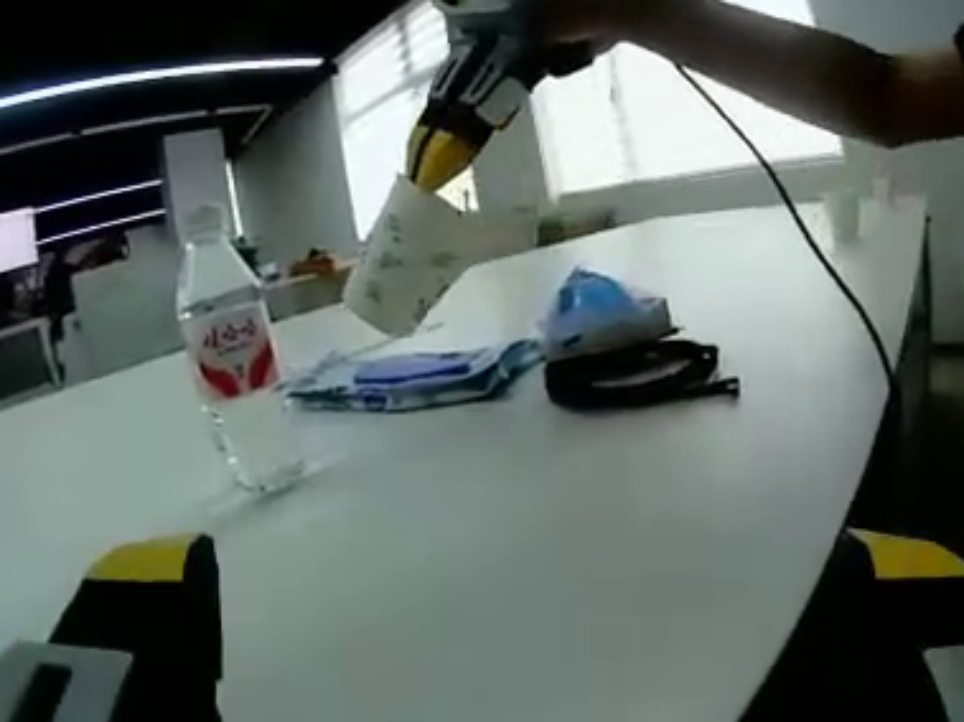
Which is nearer to us in this shot, the cup or the blue-and-white packet? cup
To grasp the cup, what opening width is needed? I need it in inches. Just the number. 2.3
How long is the cup in reality? I need it in inches. Just the number. 3.4
Distance between the cup at x=400, y=250 and the blue-and-white packet at x=405, y=374 please
I need it in inches. Just the number. 6.6
